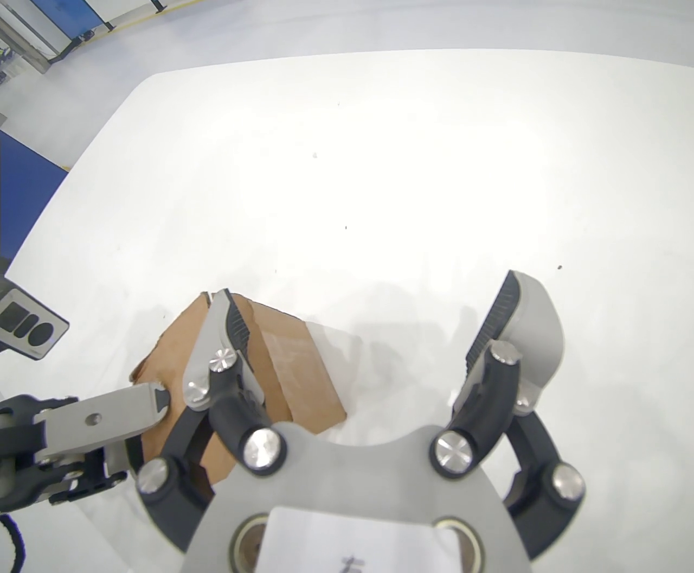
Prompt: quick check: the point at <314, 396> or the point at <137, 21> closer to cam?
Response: The point at <314, 396>

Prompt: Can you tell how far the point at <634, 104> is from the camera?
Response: ~0.22 m

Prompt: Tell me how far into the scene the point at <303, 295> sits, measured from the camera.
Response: ~0.23 m

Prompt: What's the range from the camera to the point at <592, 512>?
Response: ~0.13 m

